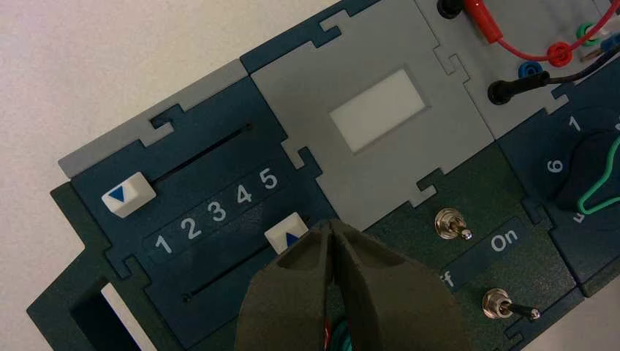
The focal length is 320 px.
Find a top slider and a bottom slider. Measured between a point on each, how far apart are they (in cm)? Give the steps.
Top slider: at (129, 195), depth ≈ 13.5 cm
Bottom slider: at (284, 234), depth ≈ 14.7 cm
Gap in the image plane ≈ 6.8 cm
Depth gap = 14.7 - 13.5 = 1.2 cm
Total distance = √(gap in the image plane² + depth gap²) = √(6.8² + 1.2²) = 6.9 cm
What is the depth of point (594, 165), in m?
0.168
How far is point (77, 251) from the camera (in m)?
0.224
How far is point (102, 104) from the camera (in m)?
0.227
